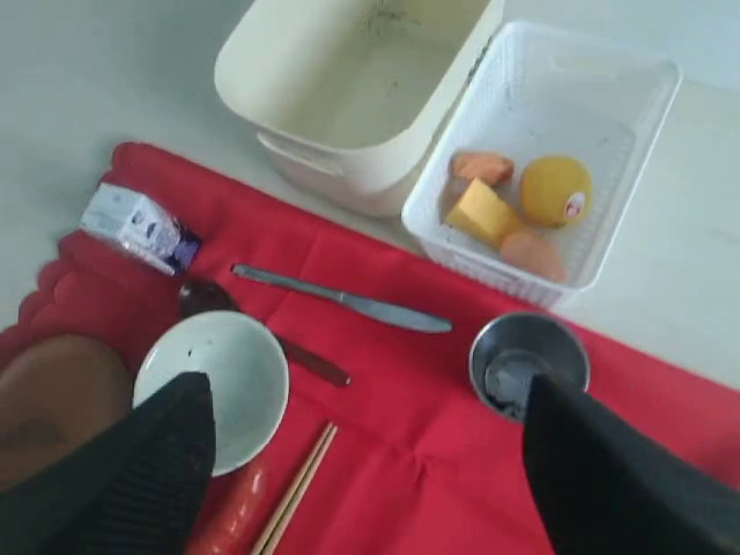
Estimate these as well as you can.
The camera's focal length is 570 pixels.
**Camera's-eye view: which sideways move, left or right, would risk hitting the yellow fruit @ (556, 190)?**
Right.

**To move the yellow fruit @ (556, 190) away from the middle of the image, do I slide it right or left?**
Right.

**Should a hand pushing the yellow cheese wedge toward the gripper rest on its right side, camera's view?**
Yes.

